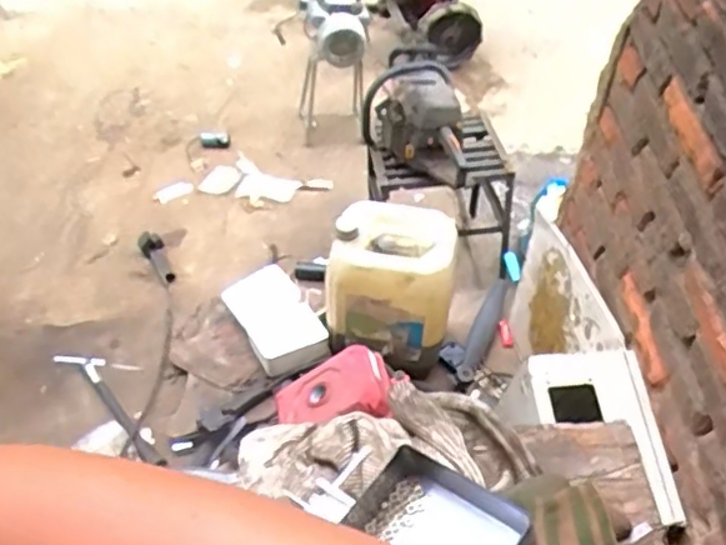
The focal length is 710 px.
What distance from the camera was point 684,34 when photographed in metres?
1.060

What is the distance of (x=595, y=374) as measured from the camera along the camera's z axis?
1182 millimetres

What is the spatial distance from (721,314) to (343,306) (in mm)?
806

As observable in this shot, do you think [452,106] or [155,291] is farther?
[155,291]

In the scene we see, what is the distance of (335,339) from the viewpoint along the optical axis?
1.617m

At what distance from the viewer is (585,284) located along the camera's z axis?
141.5 cm

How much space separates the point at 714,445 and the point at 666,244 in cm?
32.1

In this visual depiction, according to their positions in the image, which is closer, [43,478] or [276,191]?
[43,478]

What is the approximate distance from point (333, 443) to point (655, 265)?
75.0cm

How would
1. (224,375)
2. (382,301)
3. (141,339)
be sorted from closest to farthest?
1. (382,301)
2. (224,375)
3. (141,339)

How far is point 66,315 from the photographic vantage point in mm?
2068

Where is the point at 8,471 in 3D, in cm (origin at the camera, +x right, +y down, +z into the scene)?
(-13.9, 7.8, 28.3)

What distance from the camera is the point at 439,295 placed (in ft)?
4.909

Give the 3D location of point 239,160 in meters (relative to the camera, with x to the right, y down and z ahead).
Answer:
(-0.450, -0.407, 2.616)

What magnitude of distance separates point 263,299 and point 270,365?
24.2cm

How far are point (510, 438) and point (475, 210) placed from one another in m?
1.651

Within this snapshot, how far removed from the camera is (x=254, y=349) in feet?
5.542

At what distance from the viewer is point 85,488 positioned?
279mm

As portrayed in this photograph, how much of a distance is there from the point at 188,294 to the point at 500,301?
0.957m

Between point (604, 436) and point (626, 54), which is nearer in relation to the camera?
point (604, 436)

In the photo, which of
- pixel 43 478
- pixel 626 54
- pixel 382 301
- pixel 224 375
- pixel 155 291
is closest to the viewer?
pixel 43 478

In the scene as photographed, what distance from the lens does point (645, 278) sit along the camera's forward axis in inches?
47.67

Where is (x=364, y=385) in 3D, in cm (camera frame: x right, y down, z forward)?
(0.3, 21.5, 134.9)
